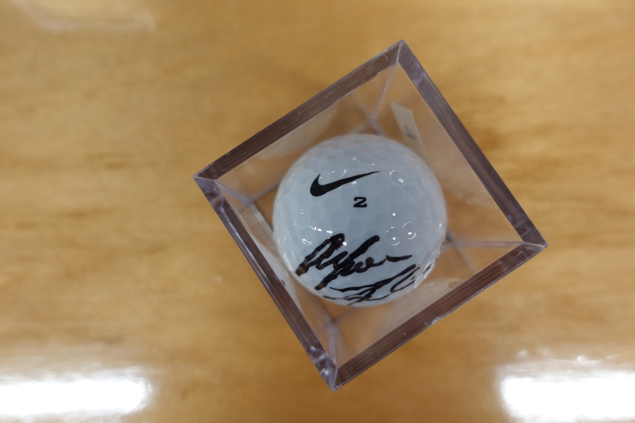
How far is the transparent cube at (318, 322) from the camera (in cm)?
10.8
